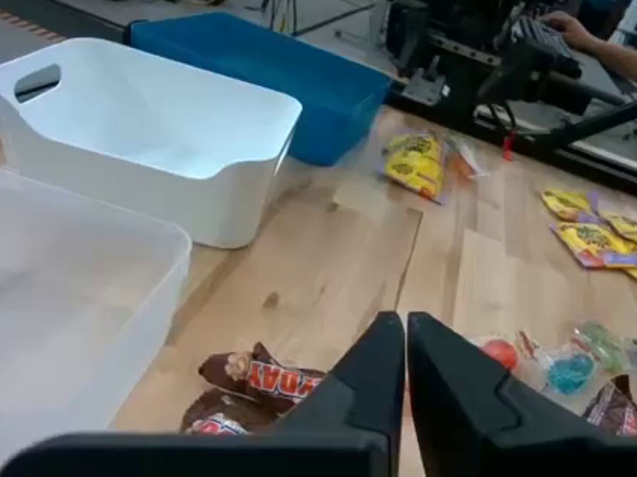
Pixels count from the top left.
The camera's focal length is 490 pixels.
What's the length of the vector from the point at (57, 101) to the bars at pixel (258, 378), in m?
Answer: 0.296 m
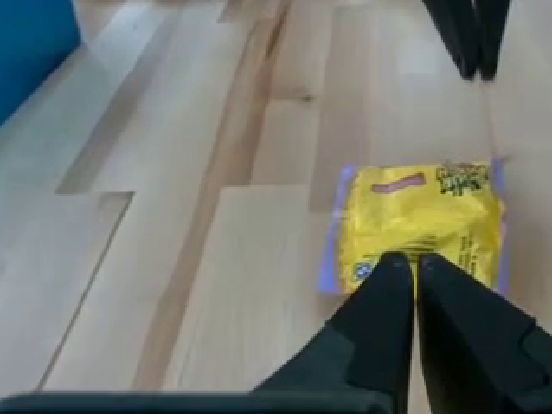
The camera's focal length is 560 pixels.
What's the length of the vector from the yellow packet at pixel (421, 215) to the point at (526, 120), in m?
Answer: 0.101 m
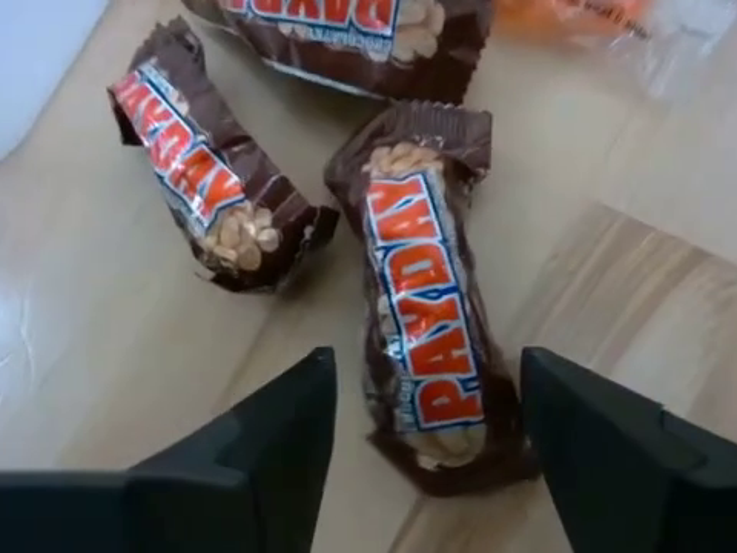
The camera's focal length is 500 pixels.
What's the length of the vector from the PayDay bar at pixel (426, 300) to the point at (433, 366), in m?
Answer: 0.013 m
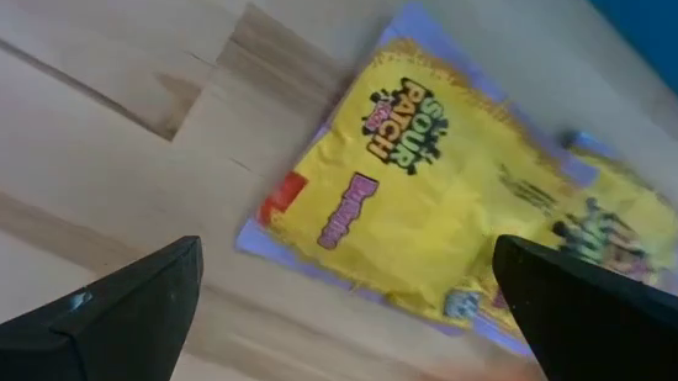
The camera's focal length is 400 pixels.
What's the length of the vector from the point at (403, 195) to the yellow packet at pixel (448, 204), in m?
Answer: 0.014 m
